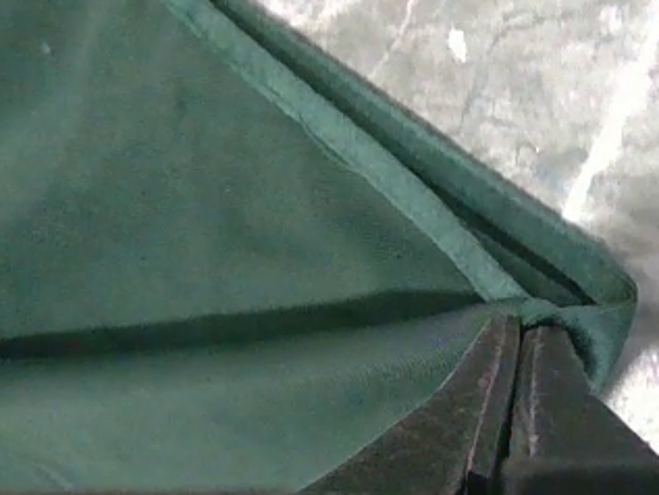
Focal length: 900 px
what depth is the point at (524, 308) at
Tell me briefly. 16.3 centimetres, roughly.
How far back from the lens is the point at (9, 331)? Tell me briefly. It's 26.7 centimetres away.
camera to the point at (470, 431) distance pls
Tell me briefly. I'd say 9.4 centimetres.
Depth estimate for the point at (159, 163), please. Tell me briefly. It's 21.6 centimetres away.
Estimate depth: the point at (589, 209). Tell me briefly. It's about 15.6 centimetres away.
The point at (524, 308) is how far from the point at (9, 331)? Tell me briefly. I get 15.7 centimetres.
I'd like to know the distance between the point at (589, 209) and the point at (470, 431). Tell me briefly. They're about 7.4 centimetres apart.
